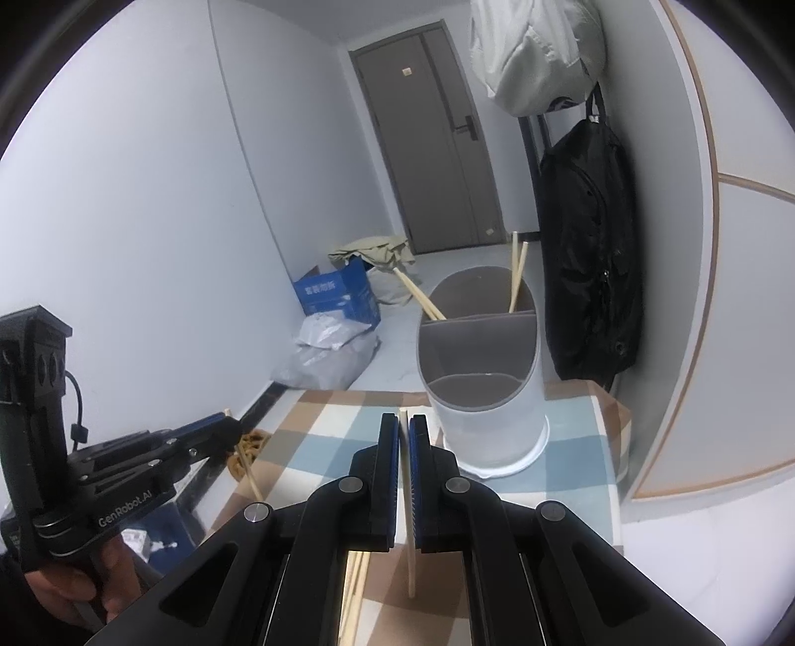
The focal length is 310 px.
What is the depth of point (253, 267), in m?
1.071
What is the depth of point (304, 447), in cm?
36.0
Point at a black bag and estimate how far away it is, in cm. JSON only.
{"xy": [586, 214], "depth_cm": 32.1}
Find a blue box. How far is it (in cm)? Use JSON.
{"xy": [343, 290], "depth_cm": 124.4}
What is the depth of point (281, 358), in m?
1.194
